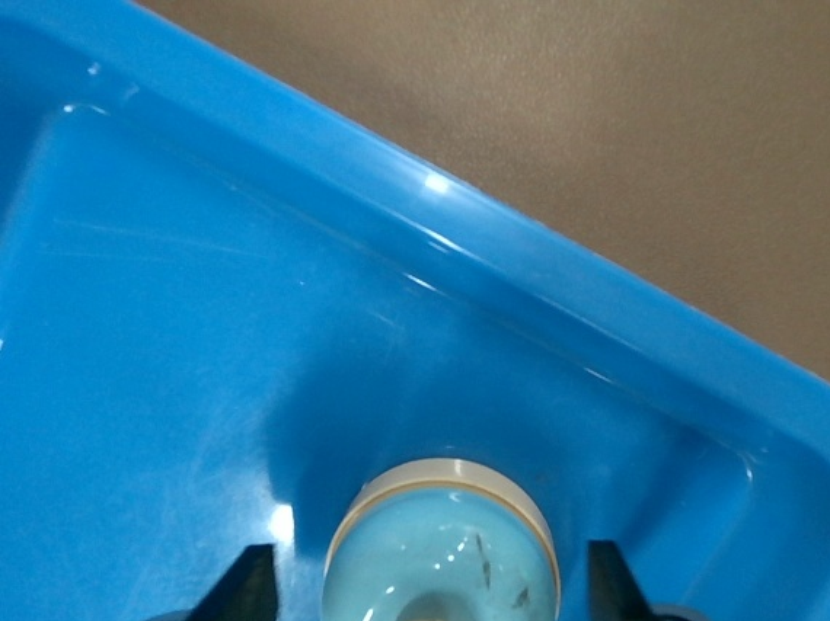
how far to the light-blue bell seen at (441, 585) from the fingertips 3.6cm away.
